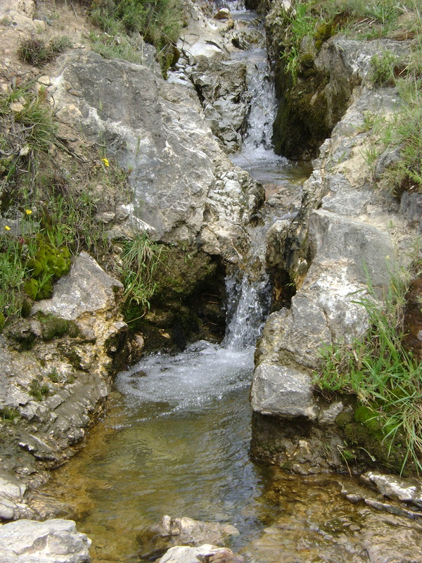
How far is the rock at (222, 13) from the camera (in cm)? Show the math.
Edges: (214, 16), (230, 16)
Actual span ≈ 33.6 cm
Span in the image = 230 - 214 = 16 px
Focal length ≈ 490 px
Depth = focal length * actual span / span in the image = 490 * 33.6 / 16 = 1029.0 cm
